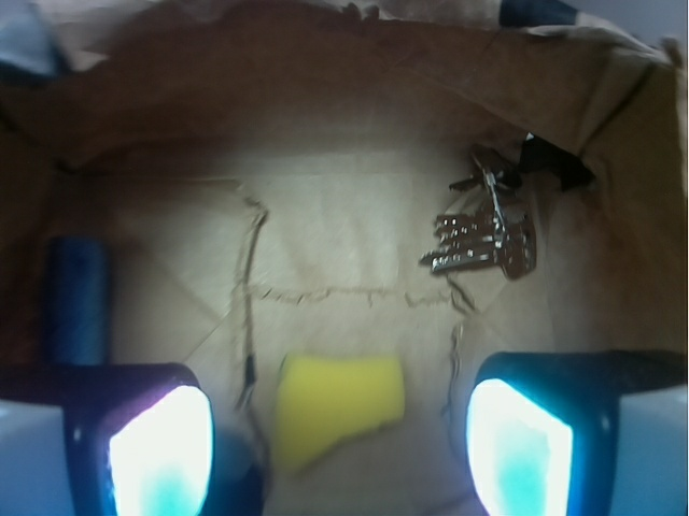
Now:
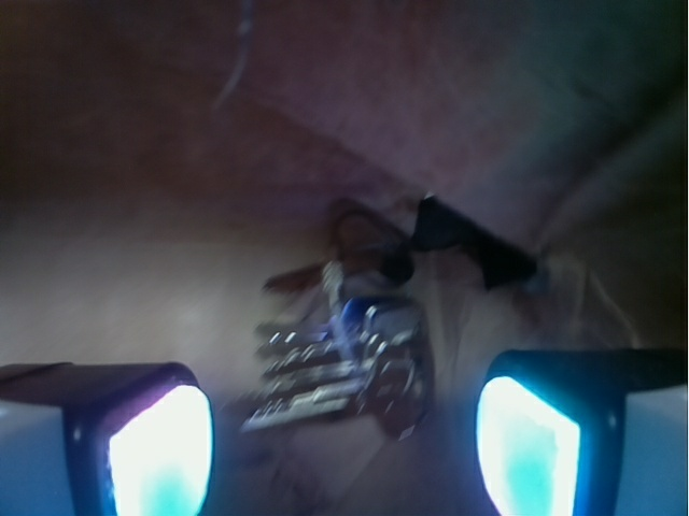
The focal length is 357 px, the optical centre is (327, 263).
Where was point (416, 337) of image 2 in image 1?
[525, 221]
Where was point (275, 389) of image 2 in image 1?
[446, 251]
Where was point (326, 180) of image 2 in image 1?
[465, 132]
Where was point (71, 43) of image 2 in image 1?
[348, 67]
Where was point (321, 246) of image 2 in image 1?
[464, 172]
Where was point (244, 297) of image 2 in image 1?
[423, 202]
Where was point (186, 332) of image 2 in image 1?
[395, 222]
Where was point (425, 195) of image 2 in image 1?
[526, 137]
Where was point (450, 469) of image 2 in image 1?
[547, 298]
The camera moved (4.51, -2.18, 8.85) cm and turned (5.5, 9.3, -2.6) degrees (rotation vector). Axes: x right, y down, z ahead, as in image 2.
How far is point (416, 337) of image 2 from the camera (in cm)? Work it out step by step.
Same point in image 1: (525, 221)
Lens distortion: small
With the camera's turn undone = (525, 221) rotated by (-5.5, -9.3, 2.6) degrees = (455, 264)
Shift in y = 264 - 337 = -73 px
Pixels from centre = 264 - 263 = 1 px
Depth = (focal length · move down - pixels from centre · move ahead) / shift = (357 · (-2.18) - 1 · 8.85) / (-73) = (-778.26 - 8.85) / (-73) = -787.11 / (-73) = 10.8 cm
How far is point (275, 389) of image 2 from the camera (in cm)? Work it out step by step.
Same point in image 1: (446, 251)
Lens distortion: small
With the camera's turn undone = (446, 251) rotated by (-5.5, -9.3, 2.6) degrees = (384, 289)
Shift in x = 384 - 275 = 109 px
Pixels from centre = 384 - 327 = 57 px
Depth = (focal length · move right - pixels from centre · move ahead) / shift = (357 · 4.51 - 57 · 8.85) / 109 = (1610.07 - 504.45) / 109 = 1105.62 / 109 = 10.1 cm
